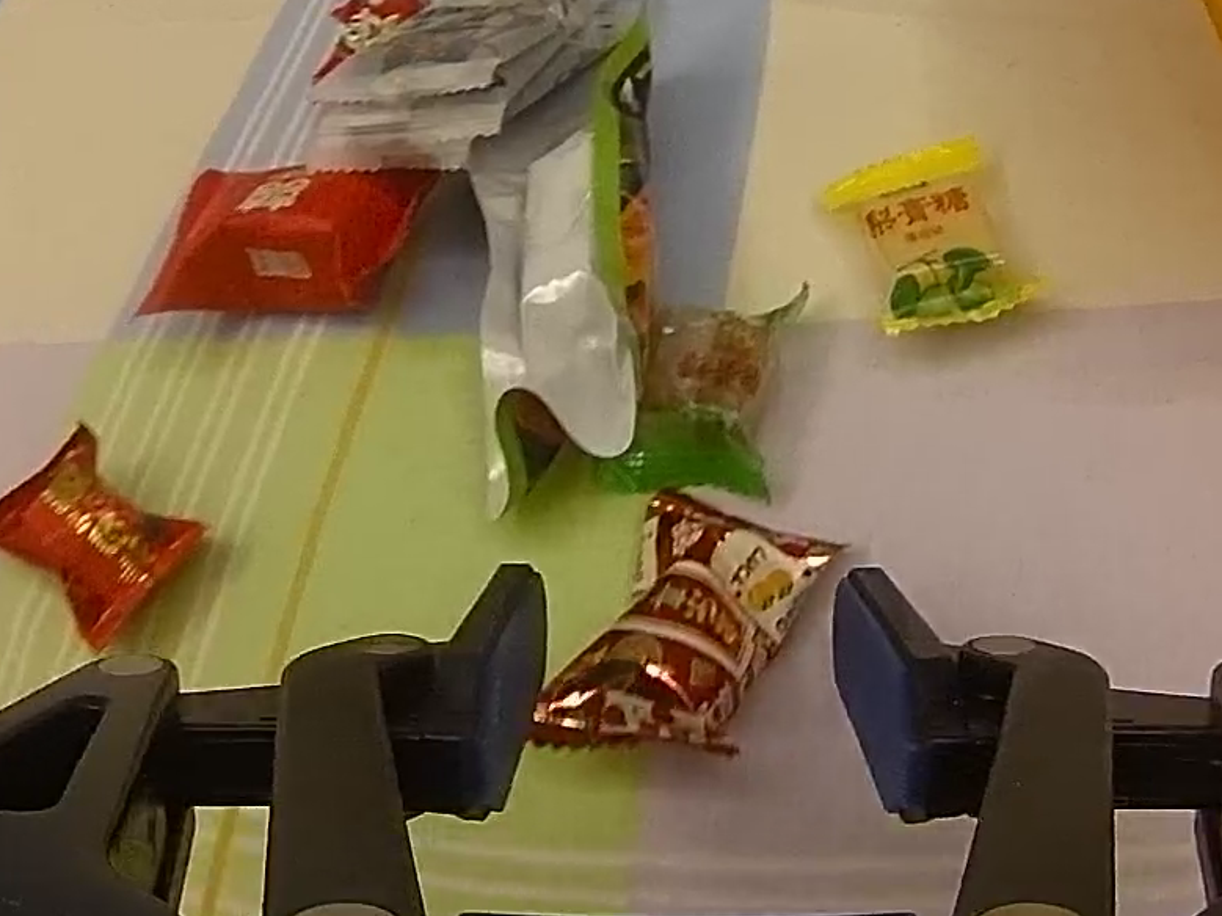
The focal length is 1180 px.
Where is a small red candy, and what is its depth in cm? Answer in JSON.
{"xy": [94, 535], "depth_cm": 20.2}
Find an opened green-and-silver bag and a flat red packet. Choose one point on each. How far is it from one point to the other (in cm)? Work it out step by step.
Opened green-and-silver bag: at (573, 265), depth ~ 20.5 cm
Flat red packet: at (290, 245), depth ~ 23.0 cm
Difference in the image plane ~ 6.1 cm
Depth difference = 23.0 - 20.5 = 2.5 cm
Straight-line distance = sqrt(difference in the image plane**2 + depth difference**2) = sqrt(6.1**2 + 2.5**2) = 6.6 cm
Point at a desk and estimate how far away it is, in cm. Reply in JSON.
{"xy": [1161, 485], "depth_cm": 18.3}
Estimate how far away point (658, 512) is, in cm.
19.4
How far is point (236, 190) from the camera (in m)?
0.247
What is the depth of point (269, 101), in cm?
30.0
